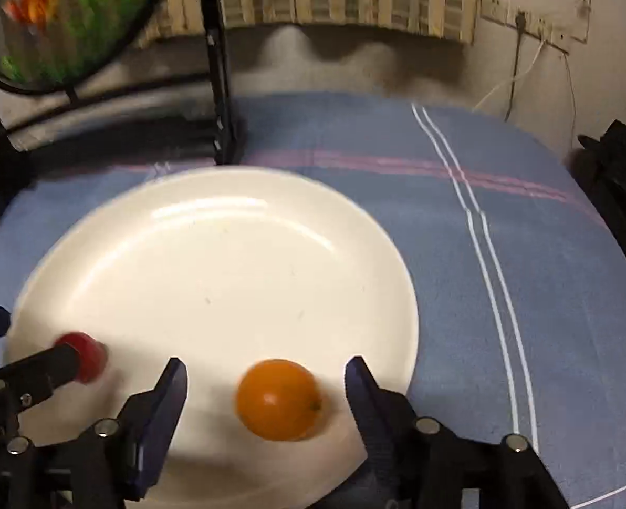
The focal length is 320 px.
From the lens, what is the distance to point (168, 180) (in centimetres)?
24.7

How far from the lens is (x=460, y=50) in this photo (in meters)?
0.718

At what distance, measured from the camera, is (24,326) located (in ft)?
0.476

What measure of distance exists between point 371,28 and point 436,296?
32.63 inches

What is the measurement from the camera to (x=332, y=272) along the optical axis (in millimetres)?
209

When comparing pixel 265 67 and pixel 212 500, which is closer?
pixel 212 500

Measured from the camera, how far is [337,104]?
40.5 cm

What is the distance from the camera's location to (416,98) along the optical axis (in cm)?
85.2

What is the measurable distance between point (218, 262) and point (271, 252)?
0.125ft

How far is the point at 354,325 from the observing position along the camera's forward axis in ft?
0.599

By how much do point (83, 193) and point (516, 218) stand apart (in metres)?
0.440

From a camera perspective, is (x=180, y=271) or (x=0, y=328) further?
(x=180, y=271)

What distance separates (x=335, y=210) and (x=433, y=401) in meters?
0.141

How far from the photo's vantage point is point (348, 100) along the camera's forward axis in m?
0.415

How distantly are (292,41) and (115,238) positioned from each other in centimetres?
79.9

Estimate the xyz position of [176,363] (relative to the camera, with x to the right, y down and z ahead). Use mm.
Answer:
(-47, 38, 101)

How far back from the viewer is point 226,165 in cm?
28.0

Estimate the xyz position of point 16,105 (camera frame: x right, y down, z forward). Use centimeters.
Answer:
(-116.8, -66.6, 79.2)

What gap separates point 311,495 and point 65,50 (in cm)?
41.3

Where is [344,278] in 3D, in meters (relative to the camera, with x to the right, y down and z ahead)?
(0.020, 0.015, 0.204)

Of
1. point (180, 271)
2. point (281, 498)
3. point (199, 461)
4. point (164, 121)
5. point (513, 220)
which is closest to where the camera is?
point (281, 498)

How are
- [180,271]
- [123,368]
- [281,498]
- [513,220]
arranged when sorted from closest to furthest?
[281,498] → [123,368] → [180,271] → [513,220]
